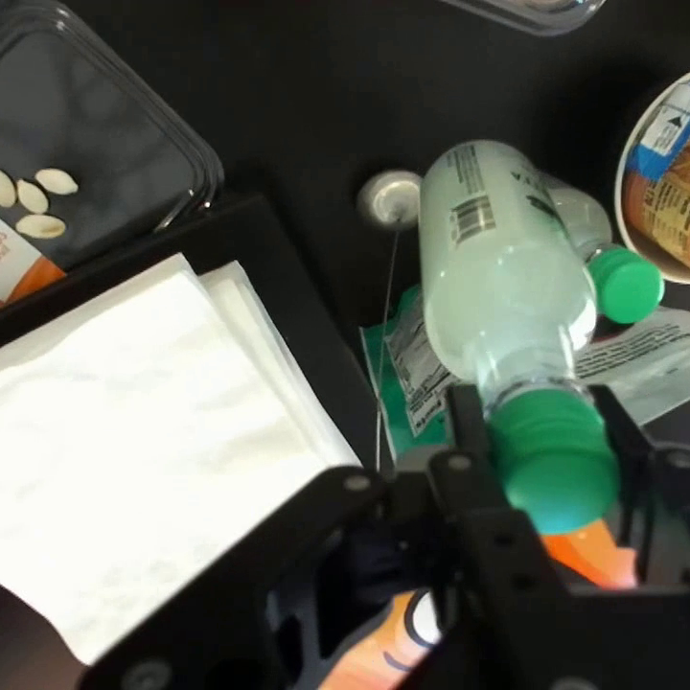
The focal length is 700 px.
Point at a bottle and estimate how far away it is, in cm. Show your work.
Pixel: (511, 317)
Endpoints: (449, 370), (594, 300)
Size in the image = √((594 - 449)² + (370 - 300)²) = 161 px
Physical size ≈ 4.5 cm
Distance from the camera = focal length × physical size / size in the image = 700 × 4.5 / 161 = 19.6 cm
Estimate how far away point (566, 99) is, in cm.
39.0
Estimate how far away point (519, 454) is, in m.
0.139
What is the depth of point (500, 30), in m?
0.368
